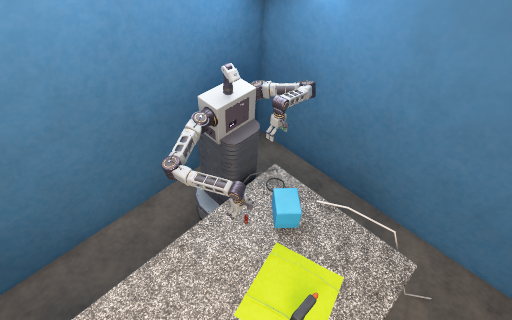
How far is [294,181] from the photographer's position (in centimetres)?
216.4

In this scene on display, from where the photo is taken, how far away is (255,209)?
78.33 inches

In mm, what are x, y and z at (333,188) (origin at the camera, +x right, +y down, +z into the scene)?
(780, 287, 3139)

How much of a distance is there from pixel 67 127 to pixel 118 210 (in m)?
0.99

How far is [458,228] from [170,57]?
8.461 feet

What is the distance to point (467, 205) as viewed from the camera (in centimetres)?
231.3

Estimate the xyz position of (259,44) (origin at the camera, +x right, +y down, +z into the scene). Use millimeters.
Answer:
(33, -1083, 2923)

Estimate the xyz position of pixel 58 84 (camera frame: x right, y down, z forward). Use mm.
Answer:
(-1144, -437, 1805)

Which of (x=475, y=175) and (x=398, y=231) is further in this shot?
(x=398, y=231)

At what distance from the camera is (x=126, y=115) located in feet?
7.42

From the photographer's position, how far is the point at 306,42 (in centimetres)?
258.2

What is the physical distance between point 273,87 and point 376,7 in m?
0.85

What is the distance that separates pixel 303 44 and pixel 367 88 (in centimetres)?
65.7

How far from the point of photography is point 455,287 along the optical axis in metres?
2.50

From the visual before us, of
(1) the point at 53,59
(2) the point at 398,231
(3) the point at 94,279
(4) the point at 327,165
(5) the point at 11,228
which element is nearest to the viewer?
(1) the point at 53,59

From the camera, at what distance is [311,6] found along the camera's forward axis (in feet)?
7.81

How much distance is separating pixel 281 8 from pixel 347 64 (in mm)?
736

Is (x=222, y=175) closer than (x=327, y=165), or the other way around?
(x=222, y=175)

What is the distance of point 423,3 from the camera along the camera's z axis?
185.1 centimetres

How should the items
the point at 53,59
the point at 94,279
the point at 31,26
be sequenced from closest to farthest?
the point at 31,26 → the point at 53,59 → the point at 94,279

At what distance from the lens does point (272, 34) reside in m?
2.80

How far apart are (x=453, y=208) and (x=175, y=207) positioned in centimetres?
232.7

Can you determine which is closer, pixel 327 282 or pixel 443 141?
pixel 327 282
